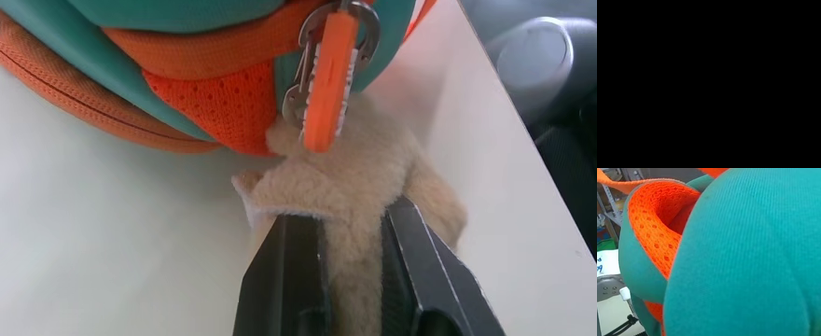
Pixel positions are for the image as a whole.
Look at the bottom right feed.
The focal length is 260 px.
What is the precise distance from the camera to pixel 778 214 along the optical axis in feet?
0.184

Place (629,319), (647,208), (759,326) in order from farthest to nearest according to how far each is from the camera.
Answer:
(629,319) → (647,208) → (759,326)

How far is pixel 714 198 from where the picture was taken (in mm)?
61

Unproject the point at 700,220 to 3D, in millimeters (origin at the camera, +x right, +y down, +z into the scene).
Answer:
(-2, -7, 61)

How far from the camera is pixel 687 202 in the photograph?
0.090m

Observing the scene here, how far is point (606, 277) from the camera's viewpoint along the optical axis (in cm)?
35.3

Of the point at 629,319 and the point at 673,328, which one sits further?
the point at 629,319

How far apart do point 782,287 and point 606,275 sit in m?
0.336

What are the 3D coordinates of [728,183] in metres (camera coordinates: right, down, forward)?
(0.005, -0.016, 0.062)

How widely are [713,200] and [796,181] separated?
0.064 feet

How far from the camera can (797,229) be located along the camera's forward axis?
0.178 ft

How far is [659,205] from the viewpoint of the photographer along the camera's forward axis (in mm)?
84

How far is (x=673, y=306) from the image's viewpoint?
0.058 m

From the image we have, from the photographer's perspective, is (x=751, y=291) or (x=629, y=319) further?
(x=629, y=319)

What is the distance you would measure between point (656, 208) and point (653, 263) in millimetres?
23

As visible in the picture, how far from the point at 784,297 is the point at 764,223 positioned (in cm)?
1.6

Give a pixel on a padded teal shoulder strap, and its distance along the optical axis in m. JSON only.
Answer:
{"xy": [766, 285], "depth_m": 0.054}

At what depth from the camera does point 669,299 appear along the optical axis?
2.33 inches
